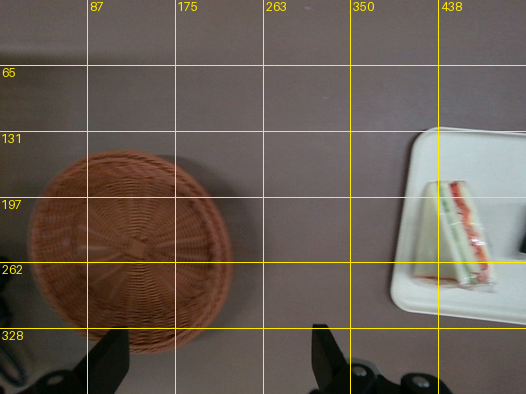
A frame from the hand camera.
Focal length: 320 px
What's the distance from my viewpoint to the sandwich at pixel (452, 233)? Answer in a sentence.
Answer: Its depth is about 39.1 cm.
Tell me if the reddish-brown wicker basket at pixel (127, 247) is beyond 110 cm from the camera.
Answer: No
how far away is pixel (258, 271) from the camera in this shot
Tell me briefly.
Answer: 48.0 cm from the camera.
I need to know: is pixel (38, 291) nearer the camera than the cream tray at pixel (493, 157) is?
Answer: No
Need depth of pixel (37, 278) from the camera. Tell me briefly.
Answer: Close to 45.2 cm.
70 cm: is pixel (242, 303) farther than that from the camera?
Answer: No
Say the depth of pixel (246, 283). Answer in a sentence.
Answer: The depth is 48.4 cm.
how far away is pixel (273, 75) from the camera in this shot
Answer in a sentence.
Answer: Its depth is about 43.8 cm.
